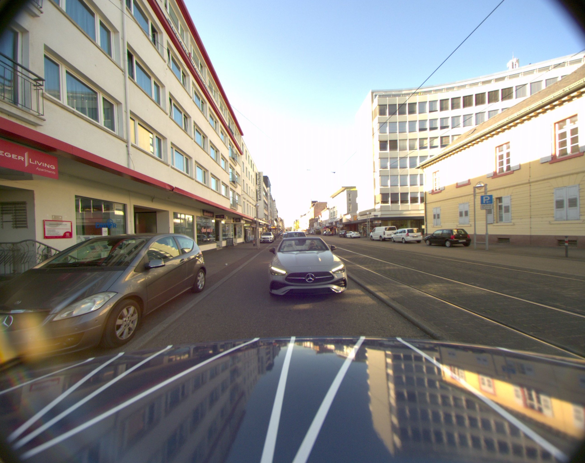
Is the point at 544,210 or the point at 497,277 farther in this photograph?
the point at 544,210

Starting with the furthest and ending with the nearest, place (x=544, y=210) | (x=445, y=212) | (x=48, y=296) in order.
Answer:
(x=445, y=212) > (x=544, y=210) > (x=48, y=296)

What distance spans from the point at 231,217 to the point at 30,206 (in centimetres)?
1791

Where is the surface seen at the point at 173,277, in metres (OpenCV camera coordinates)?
(-2.50, 0.91, 4.28)

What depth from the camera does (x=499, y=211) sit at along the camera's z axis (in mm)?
16323

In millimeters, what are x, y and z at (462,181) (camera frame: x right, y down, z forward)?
(15956, -4923, 19399)

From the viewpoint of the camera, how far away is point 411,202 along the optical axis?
37.1m

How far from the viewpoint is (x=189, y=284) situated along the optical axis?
487cm

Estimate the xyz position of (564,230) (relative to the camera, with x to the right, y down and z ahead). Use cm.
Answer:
(1628, -18, 1234)

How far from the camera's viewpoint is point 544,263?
9.11 metres

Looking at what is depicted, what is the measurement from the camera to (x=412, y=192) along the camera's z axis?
3707cm

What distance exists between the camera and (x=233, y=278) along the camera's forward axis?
782 cm

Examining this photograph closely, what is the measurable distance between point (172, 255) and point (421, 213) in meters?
41.8

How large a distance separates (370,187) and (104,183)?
134 ft

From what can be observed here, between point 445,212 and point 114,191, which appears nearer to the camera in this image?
point 114,191

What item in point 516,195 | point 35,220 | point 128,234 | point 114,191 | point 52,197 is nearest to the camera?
point 35,220

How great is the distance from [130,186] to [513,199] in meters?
23.2

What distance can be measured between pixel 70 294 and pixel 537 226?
72.5 feet

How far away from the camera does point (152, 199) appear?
9815mm

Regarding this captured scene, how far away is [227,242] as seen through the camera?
21.5 m

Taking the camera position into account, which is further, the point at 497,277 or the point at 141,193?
the point at 141,193

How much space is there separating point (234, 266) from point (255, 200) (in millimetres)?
32237

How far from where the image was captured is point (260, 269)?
9638mm
